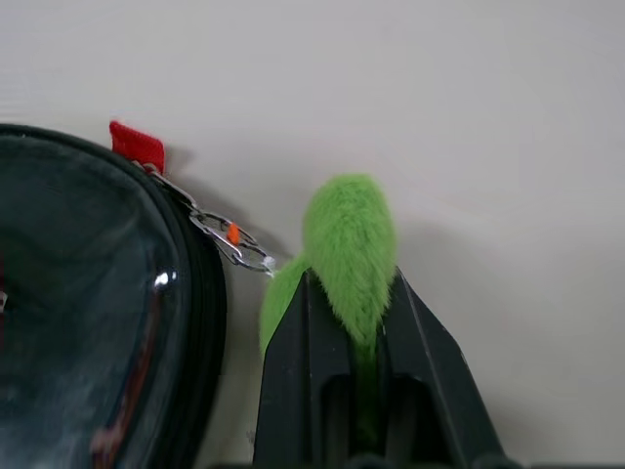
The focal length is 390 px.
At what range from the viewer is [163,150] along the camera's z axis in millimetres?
160

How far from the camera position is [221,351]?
123mm

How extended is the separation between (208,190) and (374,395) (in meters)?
0.11

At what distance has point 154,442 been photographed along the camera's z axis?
0.310ft

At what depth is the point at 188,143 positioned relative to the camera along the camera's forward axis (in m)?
0.17

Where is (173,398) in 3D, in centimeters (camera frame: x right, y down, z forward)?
(-3.5, 4.2, 9.9)

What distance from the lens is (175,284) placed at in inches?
4.51

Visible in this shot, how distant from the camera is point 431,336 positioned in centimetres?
6.6

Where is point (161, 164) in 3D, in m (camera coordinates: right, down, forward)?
(-0.060, -0.029, 0.157)

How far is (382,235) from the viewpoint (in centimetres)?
7.3

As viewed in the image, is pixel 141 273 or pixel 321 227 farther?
pixel 141 273

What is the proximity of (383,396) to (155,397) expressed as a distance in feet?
0.22

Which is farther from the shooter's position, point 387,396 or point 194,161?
point 194,161

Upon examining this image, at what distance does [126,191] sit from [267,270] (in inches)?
2.20

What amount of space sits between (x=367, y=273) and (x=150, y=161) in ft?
0.41

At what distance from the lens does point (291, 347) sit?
0.06 m

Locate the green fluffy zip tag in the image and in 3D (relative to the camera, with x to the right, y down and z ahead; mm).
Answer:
(347, 245), at (7, 2, 70)

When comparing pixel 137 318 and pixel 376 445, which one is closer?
pixel 376 445
